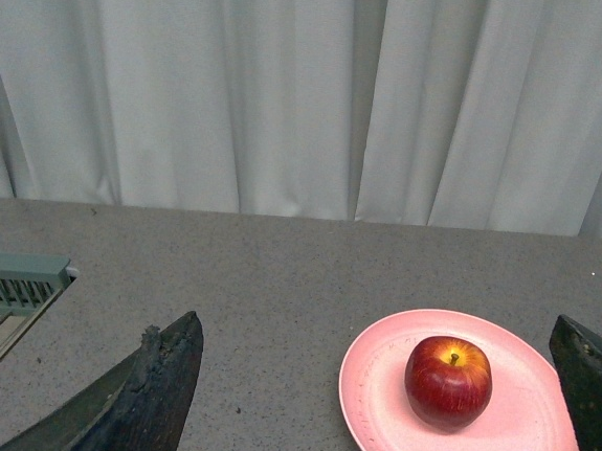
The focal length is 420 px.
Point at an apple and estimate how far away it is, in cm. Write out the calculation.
Pixel: (447, 370)
Opposite edges: (448, 336), (448, 430)
Span in the image = 430 - 336 = 94 px
Physical span ≈ 8.3 cm
Depth = focal length · physical span / span in the image = 420 · 8.3 / 94 = 37.1 cm
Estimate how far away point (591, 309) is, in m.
0.565
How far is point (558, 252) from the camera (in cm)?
68.5
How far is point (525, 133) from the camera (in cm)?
63.9
